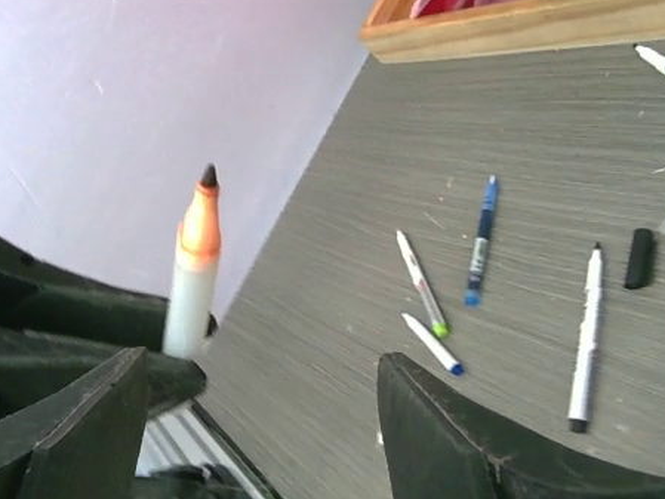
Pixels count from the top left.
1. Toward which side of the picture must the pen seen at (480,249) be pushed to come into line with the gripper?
Left.
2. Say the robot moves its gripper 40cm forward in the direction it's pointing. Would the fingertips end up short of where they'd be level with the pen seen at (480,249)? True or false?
False.
